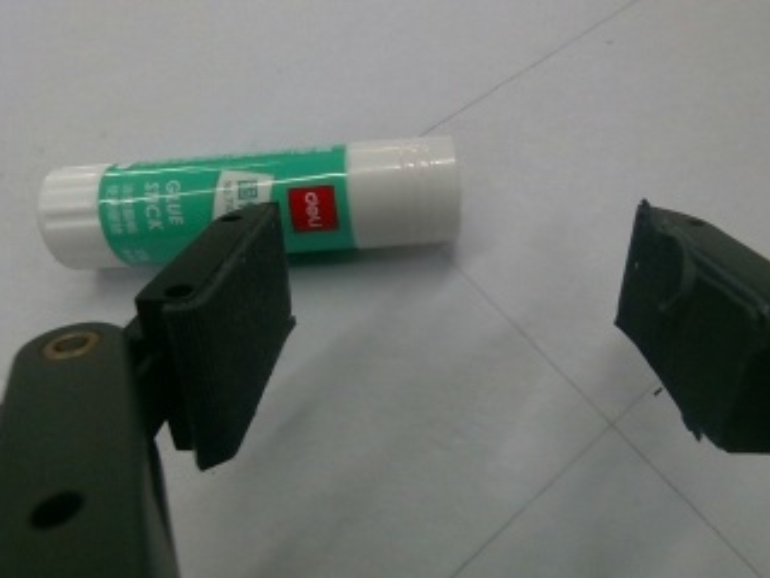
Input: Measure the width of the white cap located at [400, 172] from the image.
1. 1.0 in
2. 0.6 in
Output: 1
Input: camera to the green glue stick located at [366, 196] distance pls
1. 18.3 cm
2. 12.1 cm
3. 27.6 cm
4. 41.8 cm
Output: 2
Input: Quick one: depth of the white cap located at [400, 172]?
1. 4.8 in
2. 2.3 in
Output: 1
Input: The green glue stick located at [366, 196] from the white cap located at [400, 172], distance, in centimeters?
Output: 1.0 cm
